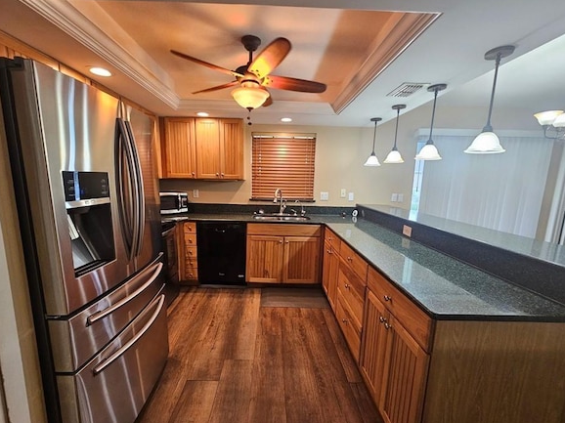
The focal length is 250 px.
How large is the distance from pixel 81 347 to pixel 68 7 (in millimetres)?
1699

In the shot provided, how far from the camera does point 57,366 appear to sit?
1.00m

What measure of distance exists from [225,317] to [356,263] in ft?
4.85

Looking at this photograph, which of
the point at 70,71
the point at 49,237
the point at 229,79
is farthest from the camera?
the point at 229,79

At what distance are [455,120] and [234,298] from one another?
12.7 feet

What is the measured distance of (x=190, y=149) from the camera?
3.33 metres

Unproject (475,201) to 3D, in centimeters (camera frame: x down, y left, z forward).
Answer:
(-15, -300, 409)

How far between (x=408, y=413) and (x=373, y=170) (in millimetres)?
3102

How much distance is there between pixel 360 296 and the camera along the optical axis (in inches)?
73.1

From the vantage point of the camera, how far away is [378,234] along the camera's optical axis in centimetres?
249

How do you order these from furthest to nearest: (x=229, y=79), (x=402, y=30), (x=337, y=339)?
(x=229, y=79) > (x=337, y=339) > (x=402, y=30)

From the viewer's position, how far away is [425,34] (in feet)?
4.38

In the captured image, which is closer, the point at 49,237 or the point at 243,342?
the point at 49,237

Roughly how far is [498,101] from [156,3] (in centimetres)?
403

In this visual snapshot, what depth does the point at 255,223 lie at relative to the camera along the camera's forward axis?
10.4ft

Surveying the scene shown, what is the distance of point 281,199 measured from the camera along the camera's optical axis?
3679 millimetres

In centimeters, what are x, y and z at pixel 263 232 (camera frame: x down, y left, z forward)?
(28, 25, 317)

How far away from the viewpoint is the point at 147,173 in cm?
152

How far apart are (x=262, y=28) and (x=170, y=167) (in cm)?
218

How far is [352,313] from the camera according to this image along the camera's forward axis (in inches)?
79.2

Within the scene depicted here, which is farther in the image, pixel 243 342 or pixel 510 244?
pixel 243 342

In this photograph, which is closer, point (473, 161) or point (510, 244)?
point (510, 244)

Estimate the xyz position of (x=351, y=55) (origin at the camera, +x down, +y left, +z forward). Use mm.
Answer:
(-1322, -574, 2205)
